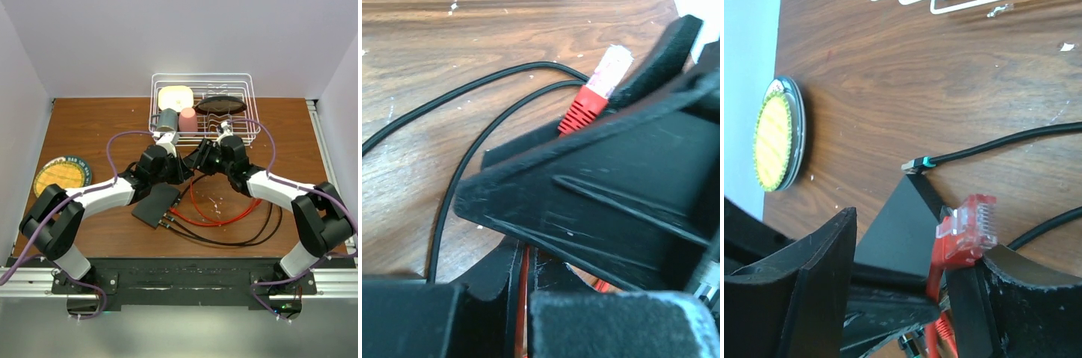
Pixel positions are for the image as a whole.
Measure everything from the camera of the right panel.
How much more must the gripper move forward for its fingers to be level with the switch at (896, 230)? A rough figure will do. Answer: 7 cm
